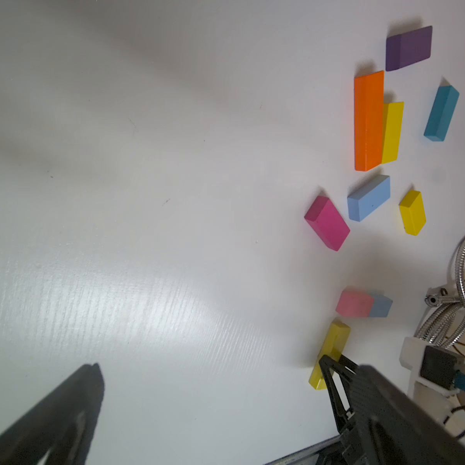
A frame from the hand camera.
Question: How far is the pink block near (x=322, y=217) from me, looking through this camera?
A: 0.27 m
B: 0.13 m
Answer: A: 0.27 m

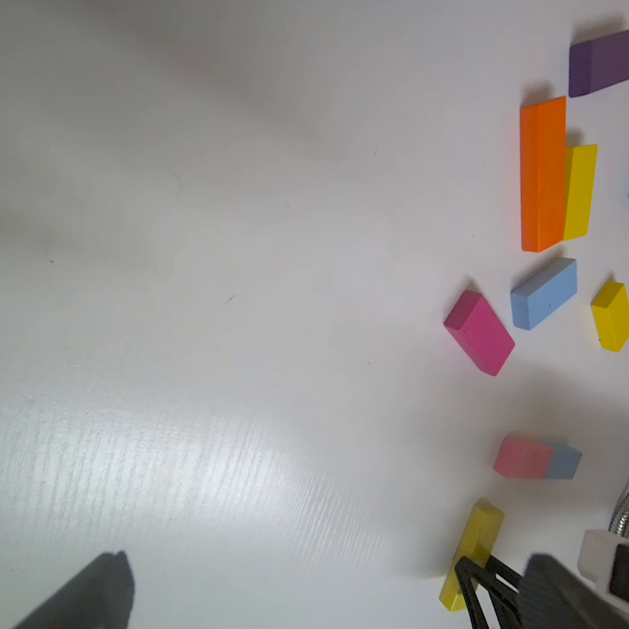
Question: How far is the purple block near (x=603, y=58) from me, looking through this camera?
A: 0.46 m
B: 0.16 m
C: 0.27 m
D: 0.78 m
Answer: C: 0.27 m

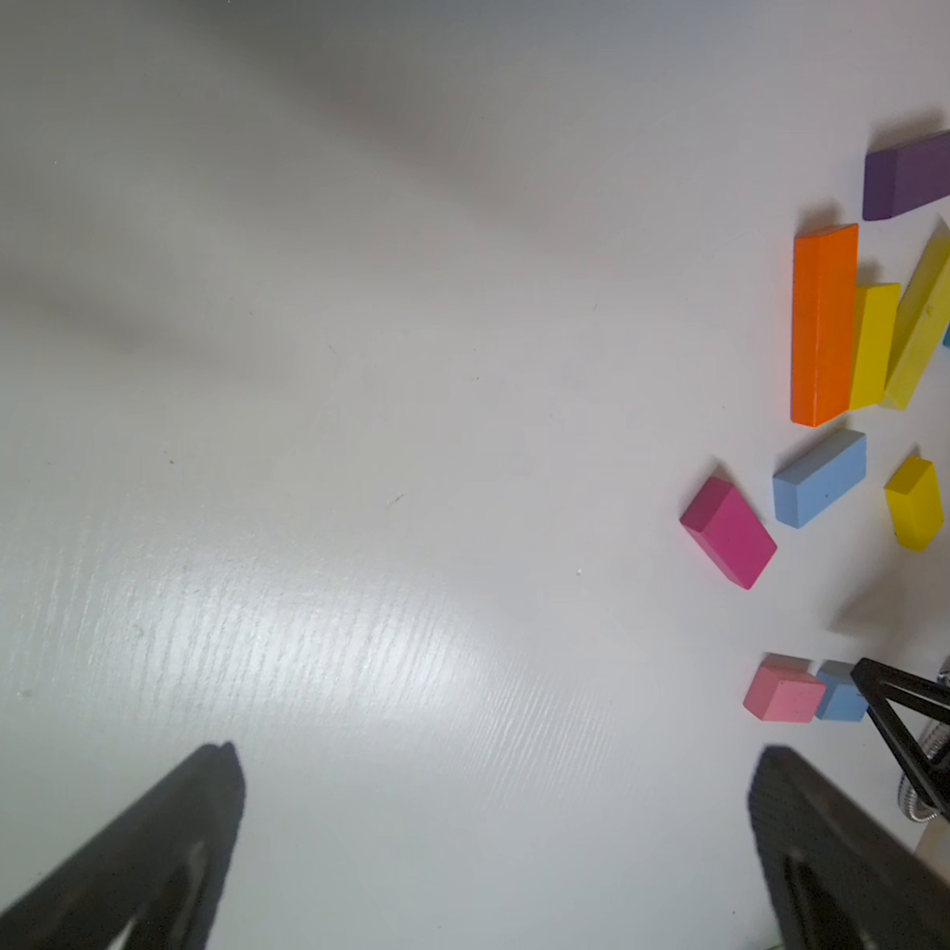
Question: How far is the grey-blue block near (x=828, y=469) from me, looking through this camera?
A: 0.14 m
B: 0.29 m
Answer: B: 0.29 m

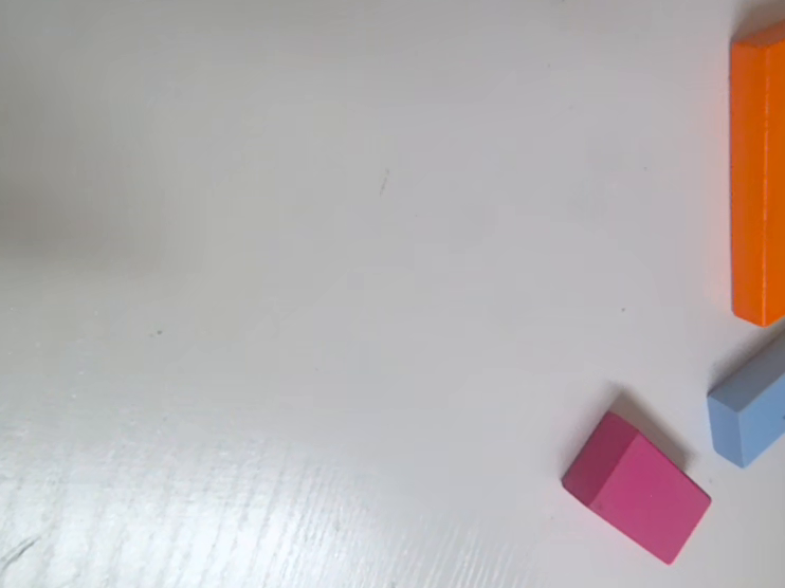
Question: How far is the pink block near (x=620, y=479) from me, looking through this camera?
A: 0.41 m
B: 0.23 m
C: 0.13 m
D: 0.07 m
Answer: B: 0.23 m

